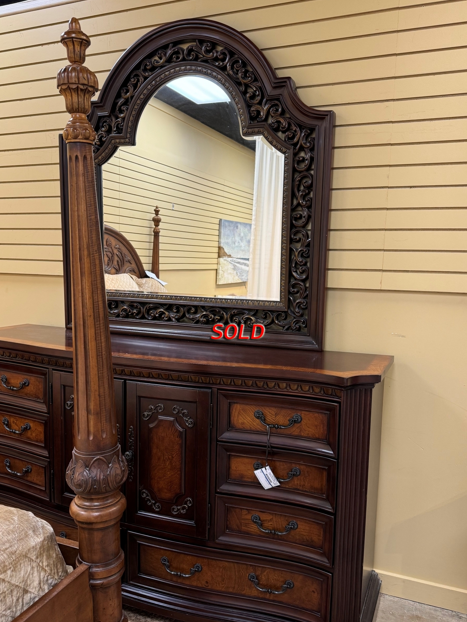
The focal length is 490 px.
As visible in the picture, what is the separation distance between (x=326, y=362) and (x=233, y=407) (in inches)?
15.6

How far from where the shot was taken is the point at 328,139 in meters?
2.02

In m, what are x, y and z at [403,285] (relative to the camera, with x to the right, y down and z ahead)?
(0.70, -0.10, 2.01)

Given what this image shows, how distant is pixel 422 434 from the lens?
2023 mm

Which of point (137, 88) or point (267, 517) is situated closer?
point (267, 517)

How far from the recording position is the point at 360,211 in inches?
81.1

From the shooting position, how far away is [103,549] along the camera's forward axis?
4.32 ft

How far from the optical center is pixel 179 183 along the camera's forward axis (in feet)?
7.31

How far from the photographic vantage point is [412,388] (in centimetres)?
203

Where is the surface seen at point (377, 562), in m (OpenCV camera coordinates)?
(0.64, 1.12, 2.12)

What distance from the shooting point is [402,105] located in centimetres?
197

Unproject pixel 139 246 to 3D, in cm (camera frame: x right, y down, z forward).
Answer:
(-45, -30, 234)

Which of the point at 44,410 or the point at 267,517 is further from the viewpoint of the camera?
the point at 44,410

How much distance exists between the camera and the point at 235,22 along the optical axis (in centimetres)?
220

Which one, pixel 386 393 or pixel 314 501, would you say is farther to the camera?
pixel 386 393

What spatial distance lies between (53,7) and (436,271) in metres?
2.33

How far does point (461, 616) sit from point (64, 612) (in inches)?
65.2

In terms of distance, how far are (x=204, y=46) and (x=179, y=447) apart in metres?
1.69

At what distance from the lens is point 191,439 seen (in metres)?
1.78

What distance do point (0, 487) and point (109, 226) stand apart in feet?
4.36

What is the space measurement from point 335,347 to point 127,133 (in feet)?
4.51
